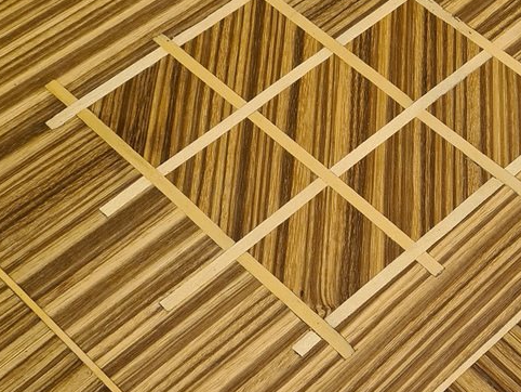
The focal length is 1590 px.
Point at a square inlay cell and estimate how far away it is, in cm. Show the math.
Location: (325, 251)
Edge pixels: (256, 258), (400, 246)
Size in pixels = sqrt((400 - 256)**2 + (258 - 246)**2) = 144 px
Real size ~ 6.6 cm
Distance = focal length * real size / size in pixels = 1590 * 6.6 / 144 = 72.9 cm
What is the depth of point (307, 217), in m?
0.740
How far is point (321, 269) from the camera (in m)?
0.725
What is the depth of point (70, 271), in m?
0.723
